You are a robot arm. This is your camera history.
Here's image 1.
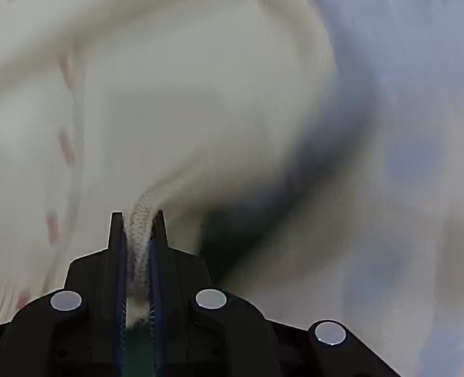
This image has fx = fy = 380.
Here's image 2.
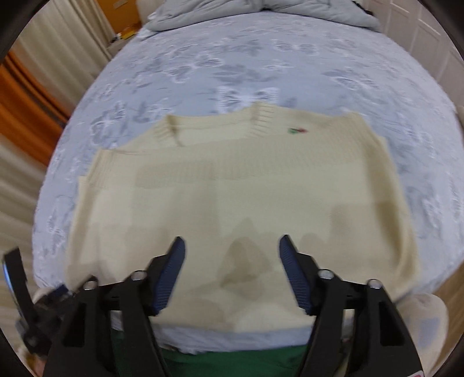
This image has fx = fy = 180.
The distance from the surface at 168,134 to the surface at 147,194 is 10.1cm.
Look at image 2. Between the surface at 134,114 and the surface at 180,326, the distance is 39.7cm.
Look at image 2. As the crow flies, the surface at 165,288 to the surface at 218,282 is 11.3cm.
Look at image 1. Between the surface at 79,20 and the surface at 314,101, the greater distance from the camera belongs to the surface at 79,20.
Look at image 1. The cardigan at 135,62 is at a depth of 33.0cm.
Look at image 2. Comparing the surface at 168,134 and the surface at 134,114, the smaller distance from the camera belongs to the surface at 168,134.
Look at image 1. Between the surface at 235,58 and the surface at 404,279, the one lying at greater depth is the surface at 235,58.
